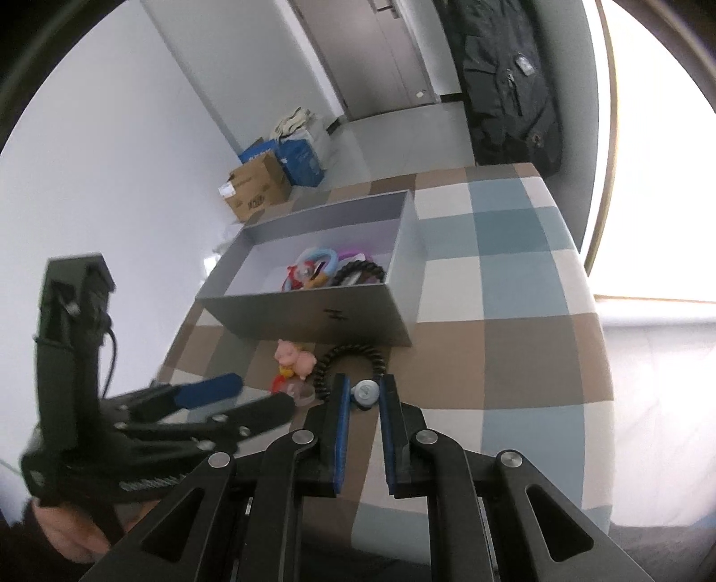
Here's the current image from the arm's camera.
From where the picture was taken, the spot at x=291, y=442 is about 74 millimetres away.
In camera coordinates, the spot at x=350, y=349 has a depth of 195 millimetres.
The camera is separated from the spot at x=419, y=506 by 121 millimetres.
